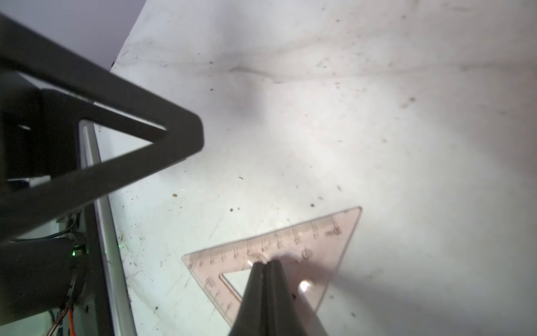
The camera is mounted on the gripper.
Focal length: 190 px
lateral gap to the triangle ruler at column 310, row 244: 2.2 centimeters right
